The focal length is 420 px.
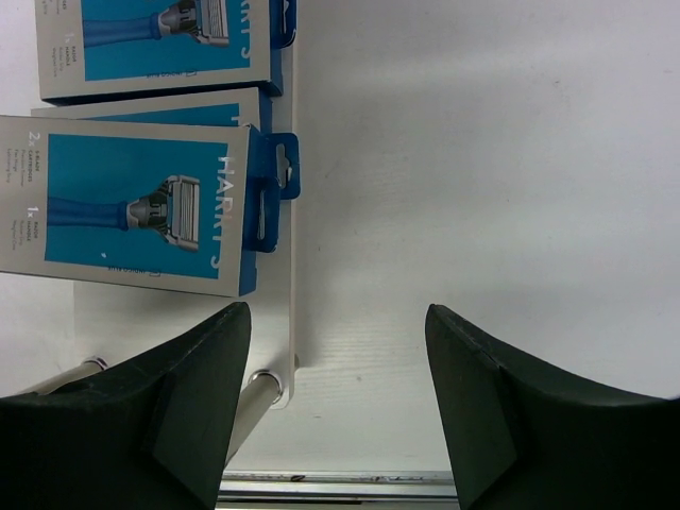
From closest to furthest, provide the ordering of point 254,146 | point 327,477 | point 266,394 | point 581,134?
point 254,146
point 266,394
point 581,134
point 327,477

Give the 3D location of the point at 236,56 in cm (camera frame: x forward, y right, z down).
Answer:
(30.1, -7.3, -14.2)

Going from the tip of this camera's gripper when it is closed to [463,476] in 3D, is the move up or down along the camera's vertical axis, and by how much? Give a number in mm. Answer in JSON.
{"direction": "down", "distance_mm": 38}

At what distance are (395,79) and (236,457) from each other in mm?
406

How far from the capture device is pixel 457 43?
1.228ft

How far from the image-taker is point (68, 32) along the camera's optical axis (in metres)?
0.318

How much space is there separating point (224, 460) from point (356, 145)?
0.320m

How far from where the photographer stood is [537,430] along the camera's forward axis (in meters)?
0.065

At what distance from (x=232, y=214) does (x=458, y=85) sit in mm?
241

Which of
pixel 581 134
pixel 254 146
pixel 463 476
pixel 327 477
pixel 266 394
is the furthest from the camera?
pixel 327 477

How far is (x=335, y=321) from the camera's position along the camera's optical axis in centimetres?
40.5

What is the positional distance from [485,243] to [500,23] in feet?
0.644

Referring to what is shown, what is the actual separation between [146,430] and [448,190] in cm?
34.9

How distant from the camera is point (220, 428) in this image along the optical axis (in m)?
0.116

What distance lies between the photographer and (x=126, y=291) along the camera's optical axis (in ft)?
1.188

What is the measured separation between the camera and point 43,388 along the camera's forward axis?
309mm

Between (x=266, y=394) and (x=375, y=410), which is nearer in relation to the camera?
(x=266, y=394)

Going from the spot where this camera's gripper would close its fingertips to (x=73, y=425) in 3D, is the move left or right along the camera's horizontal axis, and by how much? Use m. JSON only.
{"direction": "left", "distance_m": 0.031}

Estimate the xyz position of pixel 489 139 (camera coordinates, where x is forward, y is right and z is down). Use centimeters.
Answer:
(37.5, 13.7, -10.2)

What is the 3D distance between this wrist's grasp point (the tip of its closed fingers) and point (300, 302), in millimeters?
263

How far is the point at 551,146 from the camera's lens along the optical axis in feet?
1.209

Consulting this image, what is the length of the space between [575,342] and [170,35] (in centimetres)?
42.2

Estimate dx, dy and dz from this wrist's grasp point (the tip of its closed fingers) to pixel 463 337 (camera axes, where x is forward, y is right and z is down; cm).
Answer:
(-4.4, 3.5, 0.2)

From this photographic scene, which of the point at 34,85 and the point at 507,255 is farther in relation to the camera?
the point at 34,85

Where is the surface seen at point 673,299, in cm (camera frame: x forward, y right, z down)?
(36.3, 29.4, 4.0)

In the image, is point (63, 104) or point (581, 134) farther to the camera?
point (581, 134)

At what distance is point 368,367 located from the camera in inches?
15.86
